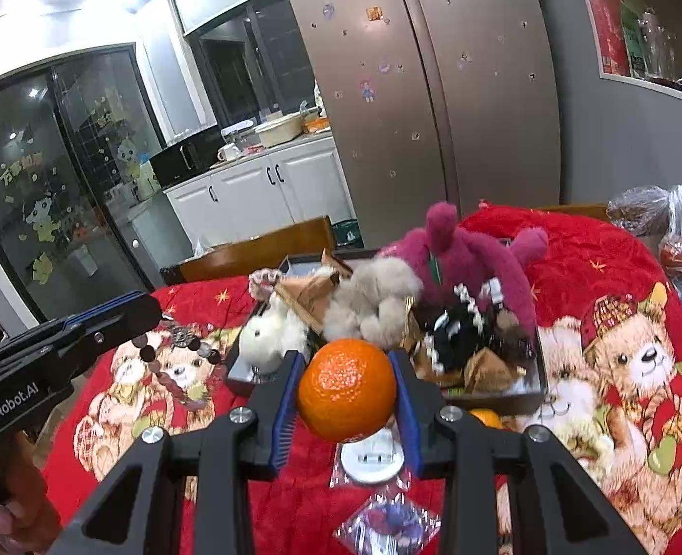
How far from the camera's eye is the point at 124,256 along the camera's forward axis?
1573 mm

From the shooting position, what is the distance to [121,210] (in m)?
1.60

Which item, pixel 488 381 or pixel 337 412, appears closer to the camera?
pixel 337 412

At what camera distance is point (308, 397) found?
0.308 feet

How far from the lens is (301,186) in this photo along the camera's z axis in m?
1.64

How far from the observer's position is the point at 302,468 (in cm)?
22.4

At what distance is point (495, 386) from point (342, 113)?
1053mm

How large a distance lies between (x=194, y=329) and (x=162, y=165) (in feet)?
5.89

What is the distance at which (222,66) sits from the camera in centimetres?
166.0

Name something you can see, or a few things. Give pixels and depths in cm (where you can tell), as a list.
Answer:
- clear bag (372, 461)
- red quilted cover (593, 265): 28.5 cm
- dark tray (495, 400): 19.1 cm

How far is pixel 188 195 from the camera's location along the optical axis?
1.78 metres

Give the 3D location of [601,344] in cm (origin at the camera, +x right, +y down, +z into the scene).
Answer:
(25.7, 6.6, 20.9)

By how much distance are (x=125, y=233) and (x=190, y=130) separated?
0.84 metres

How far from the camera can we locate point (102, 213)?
54.49 inches

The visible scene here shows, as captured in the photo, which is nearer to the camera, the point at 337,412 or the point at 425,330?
the point at 337,412

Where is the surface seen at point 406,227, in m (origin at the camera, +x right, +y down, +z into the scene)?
(0.277, -0.211, 1.244)

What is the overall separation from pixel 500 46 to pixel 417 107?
408 mm

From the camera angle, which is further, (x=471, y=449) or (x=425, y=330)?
(x=425, y=330)
